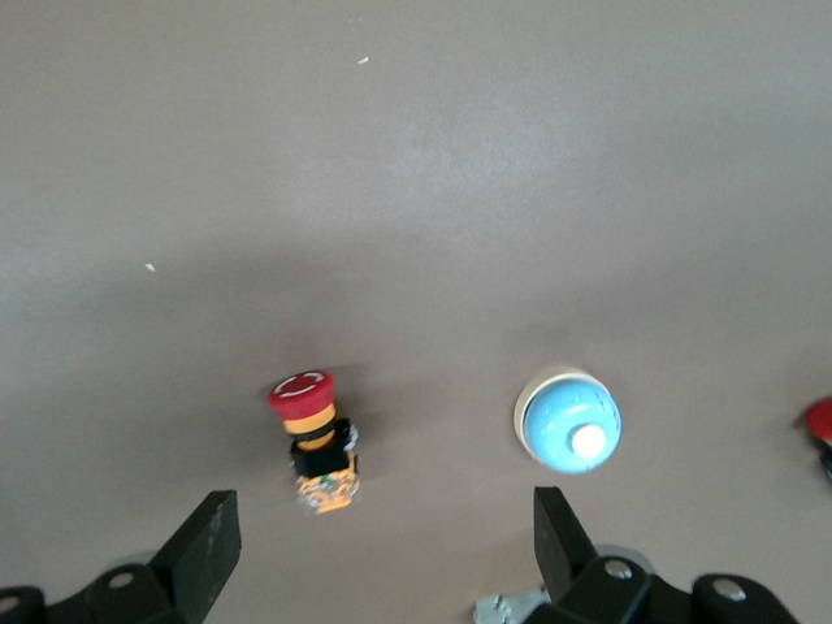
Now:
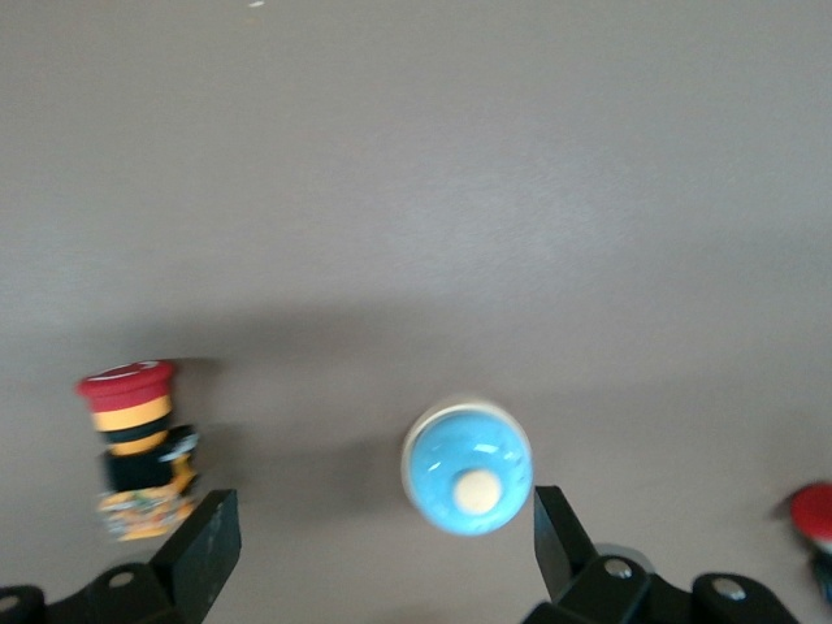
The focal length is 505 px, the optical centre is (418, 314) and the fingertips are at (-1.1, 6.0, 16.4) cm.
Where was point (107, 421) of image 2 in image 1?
[297, 427]
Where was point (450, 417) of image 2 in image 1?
[552, 387]
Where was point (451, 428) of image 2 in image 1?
[557, 395]
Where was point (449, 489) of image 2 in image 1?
[566, 442]
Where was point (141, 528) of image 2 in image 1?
[331, 502]
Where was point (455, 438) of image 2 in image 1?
[560, 404]
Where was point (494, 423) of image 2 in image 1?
[585, 385]
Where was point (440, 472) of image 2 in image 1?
[557, 430]
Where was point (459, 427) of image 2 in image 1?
[560, 394]
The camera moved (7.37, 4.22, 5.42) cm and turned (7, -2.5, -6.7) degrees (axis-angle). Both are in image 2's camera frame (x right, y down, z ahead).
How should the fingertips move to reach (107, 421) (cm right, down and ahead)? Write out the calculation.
Match in image 1: (297, 427)
Lens distortion: small
With the camera's turn undone = (297, 427) rotated by (-7, 2.5, 6.7) degrees = (300, 478)
Parallax in x = 300 - 107 = 193 px
Pixels from centre = 300 - 418 = -118 px
Depth = (focal length * move right - pixels from centre * move ahead) / parallax = (505 * 7.37 - (-118) * 5.42) / 193 = (3721.85 - (-639.56)) / 193 = 4361.41 / 193 = 22.6 cm
Right of the camera ≈ -14.1 cm
Down from the camera ≈ 4.9 cm
Offset = (right, down, depth) - fingertips = (-14.1, 4.9, 22.6) - (-1.1, 6.0, 16.4) = (-13.0, -1.1, 6.2) cm
Between the fingers? no
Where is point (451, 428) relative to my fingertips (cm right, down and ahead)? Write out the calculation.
Match in image 1: (557, 395)
Lens distortion: small
With the camera's turn undone = (557, 395) rotated by (-7, 2.5, 6.7) degrees = (571, 479)
Parallax in x = 571 - 451 = 120 px
Pixels from centre = 571 - 418 = 153 px
Depth = (focal length * move right - pixels from centre * move ahead) / parallax = (505 * 7.37 - 153 * 5.42) / 120 = (3721.85 - 829.26) / 120 = 2892.59 / 120 = 24.1 cm
Right of the camera = (x - centre x) * depth / focal length = (451 - 418) * 24.1 / 505 = 1.6 cm
Down from the camera = (y - centre y) * depth / focal length = (428 - 314) * 24.1 / 505 = 5.4 cm
Offset = (right, down, depth) - fingertips = (1.6, 5.4, 24.1) - (-1.1, 6.0, 16.4) = (2.7, -0.6, 7.7) cm
Between the fingers? no
